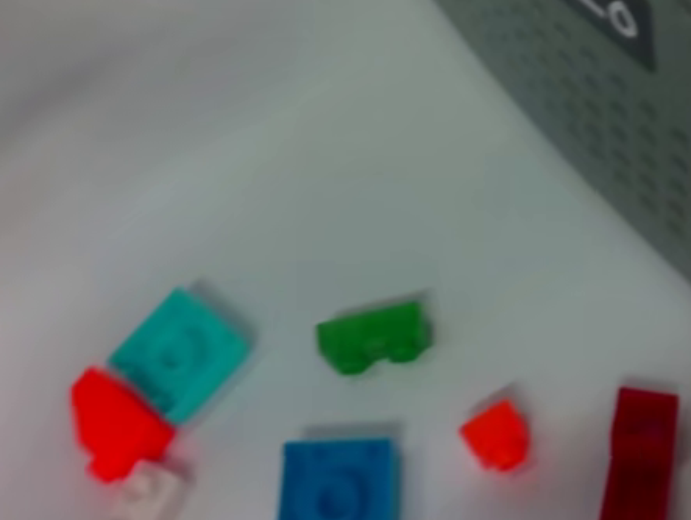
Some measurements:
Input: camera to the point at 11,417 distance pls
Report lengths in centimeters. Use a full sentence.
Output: Measured from the camera, the point at 11,417 is 32.0 centimeters away.
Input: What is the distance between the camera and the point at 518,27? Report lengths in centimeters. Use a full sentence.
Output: The point at 518,27 lies at roughly 25.6 centimeters from the camera.
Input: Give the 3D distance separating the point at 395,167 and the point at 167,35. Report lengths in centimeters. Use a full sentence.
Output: Measured point to point, the point at 395,167 and the point at 167,35 are 12.2 centimeters apart.
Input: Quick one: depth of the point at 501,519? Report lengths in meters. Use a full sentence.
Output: From the viewpoint of this photo, the point at 501,519 is 0.255 meters away.
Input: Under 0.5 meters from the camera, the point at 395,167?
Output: Yes
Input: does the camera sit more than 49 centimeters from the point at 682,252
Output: No
